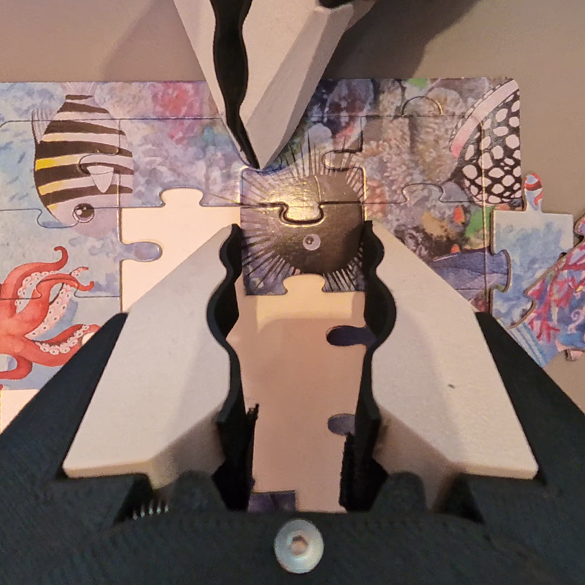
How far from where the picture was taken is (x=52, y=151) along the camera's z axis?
0.154 metres

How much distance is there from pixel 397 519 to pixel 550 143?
16.1 cm

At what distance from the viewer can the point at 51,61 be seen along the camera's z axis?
0.153m

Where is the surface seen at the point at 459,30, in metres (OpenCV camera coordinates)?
(0.067, -0.105, 0.151)

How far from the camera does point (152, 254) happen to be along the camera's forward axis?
0.507ft

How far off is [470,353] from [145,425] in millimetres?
63

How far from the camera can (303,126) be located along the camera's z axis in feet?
0.502

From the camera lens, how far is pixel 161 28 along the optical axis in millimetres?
152

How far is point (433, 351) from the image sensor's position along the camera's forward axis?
82 millimetres

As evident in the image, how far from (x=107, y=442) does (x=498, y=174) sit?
0.158 metres

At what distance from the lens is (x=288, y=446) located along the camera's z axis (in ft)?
0.515

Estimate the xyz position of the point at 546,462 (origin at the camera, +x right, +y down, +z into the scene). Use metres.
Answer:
(0.040, 0.026, 0.063)

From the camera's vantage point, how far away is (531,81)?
0.151 m

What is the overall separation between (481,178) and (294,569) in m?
0.150

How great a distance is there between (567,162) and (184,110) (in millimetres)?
154

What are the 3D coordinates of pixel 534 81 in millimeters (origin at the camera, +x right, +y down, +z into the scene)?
(97, -85, 151)

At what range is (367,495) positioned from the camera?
6.13 inches
